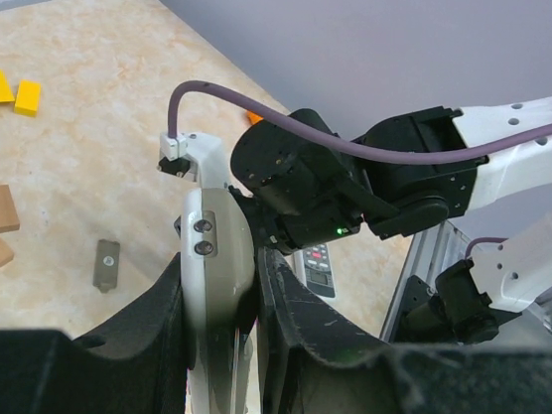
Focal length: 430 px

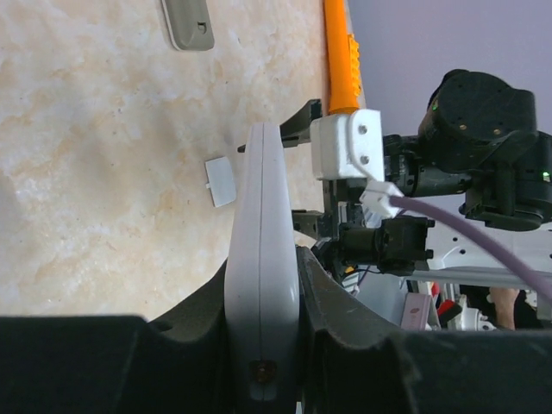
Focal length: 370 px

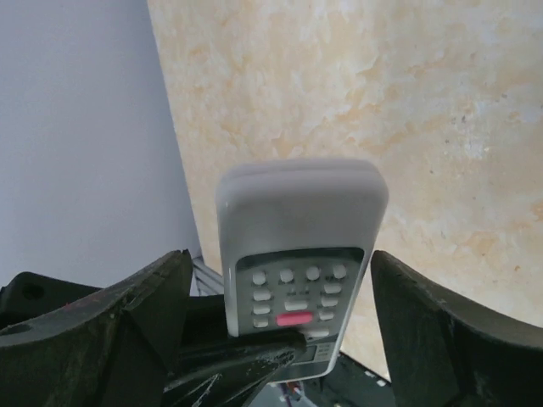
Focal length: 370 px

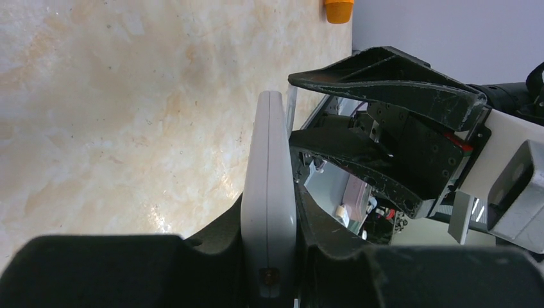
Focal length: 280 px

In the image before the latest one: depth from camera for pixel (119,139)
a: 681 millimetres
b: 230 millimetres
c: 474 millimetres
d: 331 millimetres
a
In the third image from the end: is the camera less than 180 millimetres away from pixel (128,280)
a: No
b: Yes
a
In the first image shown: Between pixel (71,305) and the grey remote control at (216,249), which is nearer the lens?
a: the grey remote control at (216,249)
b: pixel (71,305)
a
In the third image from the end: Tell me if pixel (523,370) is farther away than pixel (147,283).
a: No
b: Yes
a
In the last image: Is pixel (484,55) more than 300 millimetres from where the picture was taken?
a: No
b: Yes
b
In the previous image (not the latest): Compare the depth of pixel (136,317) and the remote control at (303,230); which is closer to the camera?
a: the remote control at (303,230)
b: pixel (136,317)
b
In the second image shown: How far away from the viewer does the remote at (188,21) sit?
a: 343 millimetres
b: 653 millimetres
a
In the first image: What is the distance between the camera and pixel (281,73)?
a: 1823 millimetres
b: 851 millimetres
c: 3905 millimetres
b
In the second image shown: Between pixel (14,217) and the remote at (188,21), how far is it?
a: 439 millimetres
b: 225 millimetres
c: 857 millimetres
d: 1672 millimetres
b
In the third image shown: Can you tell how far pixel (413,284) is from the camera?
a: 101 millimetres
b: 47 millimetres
a
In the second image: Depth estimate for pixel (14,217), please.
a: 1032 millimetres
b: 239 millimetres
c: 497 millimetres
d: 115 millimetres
b
